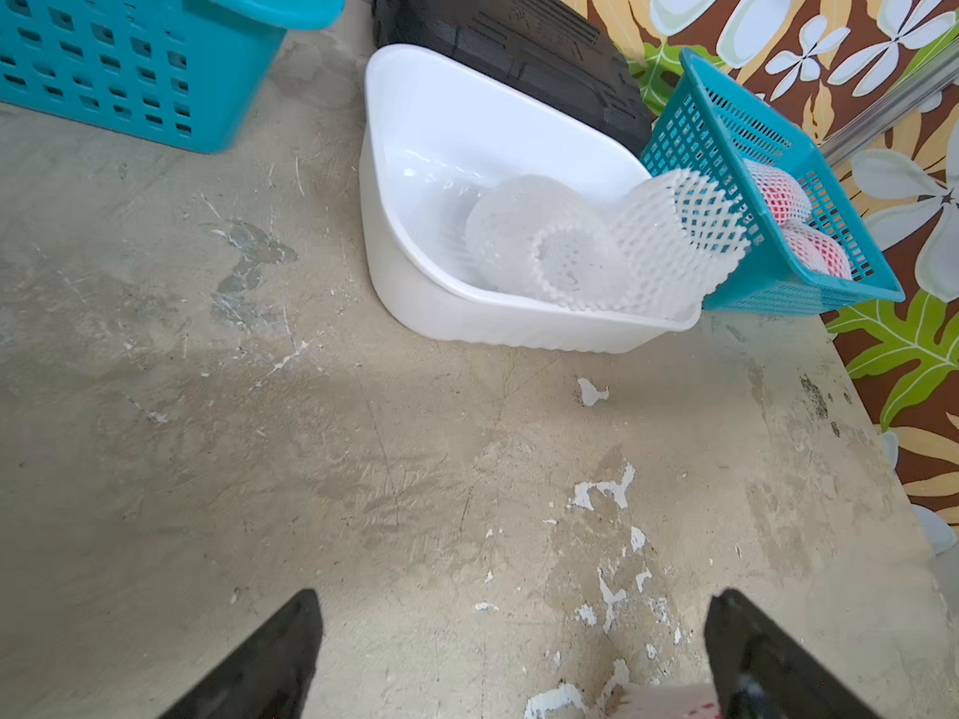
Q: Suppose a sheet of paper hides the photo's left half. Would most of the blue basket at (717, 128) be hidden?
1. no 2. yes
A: 1.
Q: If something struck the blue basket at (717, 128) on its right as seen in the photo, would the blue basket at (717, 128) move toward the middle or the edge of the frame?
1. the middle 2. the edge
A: 1.
